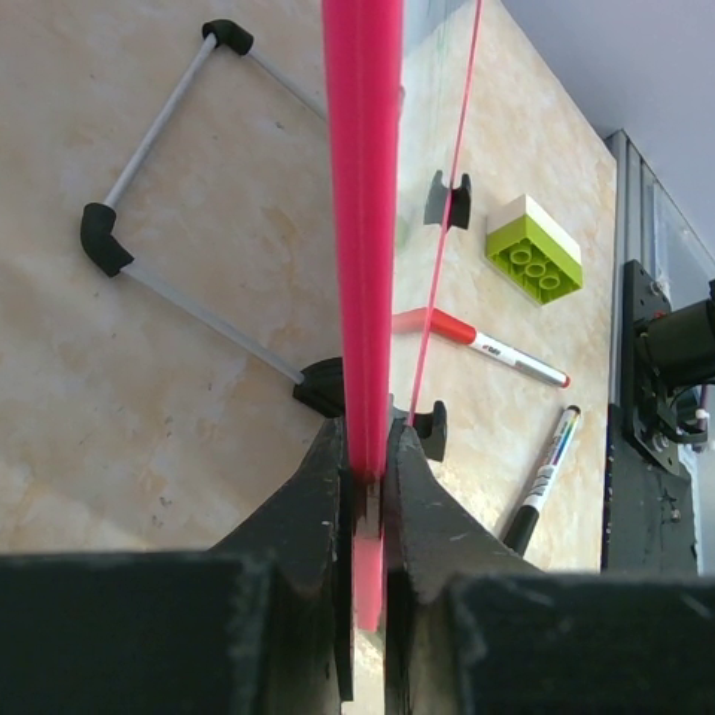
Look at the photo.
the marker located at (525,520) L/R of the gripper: Right.
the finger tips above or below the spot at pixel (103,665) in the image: Above.
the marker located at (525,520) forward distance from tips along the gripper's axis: 71 mm.
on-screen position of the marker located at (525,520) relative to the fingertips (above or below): Below.
